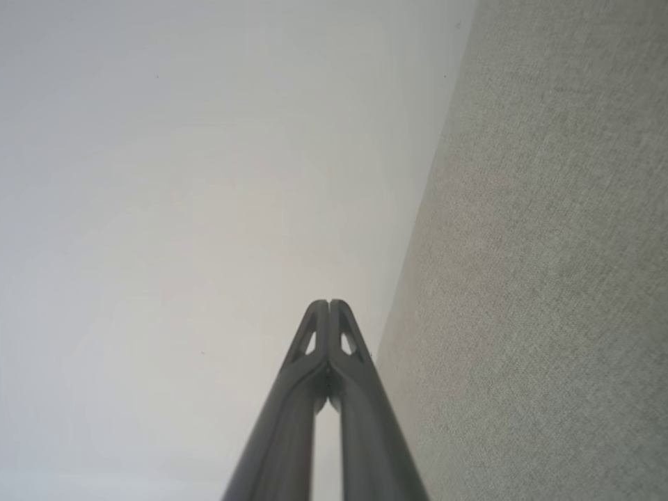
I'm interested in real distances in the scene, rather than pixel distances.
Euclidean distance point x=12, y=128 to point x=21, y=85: 5.5 centimeters
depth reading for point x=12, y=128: 40.0 centimeters
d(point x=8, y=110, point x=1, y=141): 4.1 centimeters
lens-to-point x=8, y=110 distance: 39.2 centimeters
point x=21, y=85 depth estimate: 38.3 centimeters
